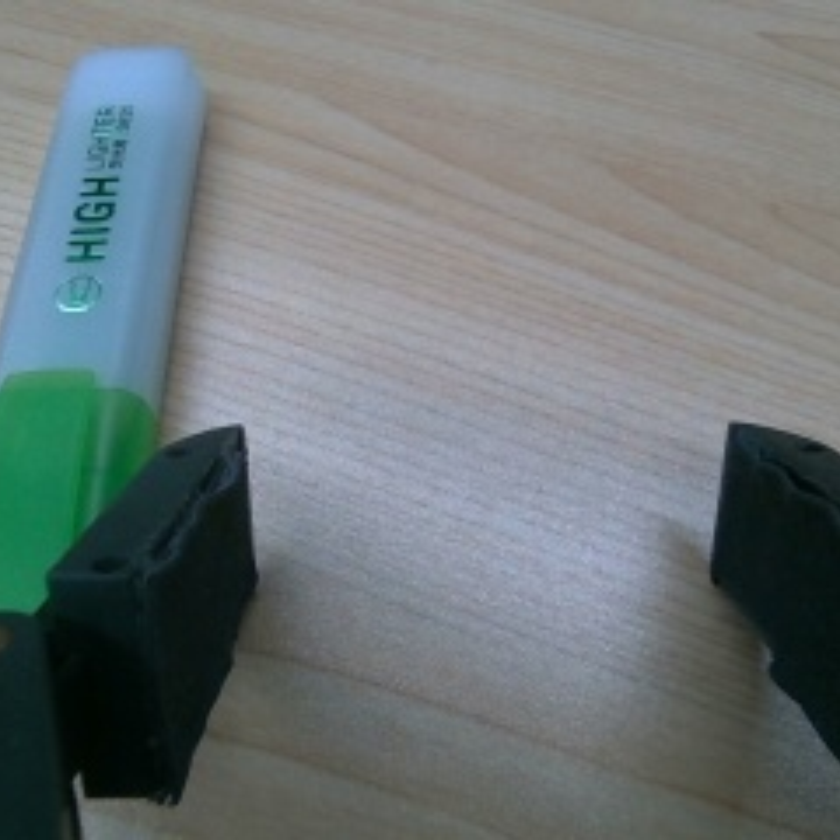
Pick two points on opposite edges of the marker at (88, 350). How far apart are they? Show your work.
Actual span ≈ 2.4 cm
Edges: (0, 327), (163, 370)
Apparent span = √((163 - 0)² + (370 - 327)²) = 169 px
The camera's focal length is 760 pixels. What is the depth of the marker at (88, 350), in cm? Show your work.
Distance = focal length × actual span / apparent span = 760 × 2.4 / 169 = 10.8 cm
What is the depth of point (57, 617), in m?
0.061
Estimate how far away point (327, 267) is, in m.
0.136
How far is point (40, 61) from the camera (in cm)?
16.6
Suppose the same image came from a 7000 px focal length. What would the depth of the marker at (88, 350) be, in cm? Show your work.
Distance = focal length × actual span / apparent span = 7000 × 2.4 / 169 = 99.4 cm
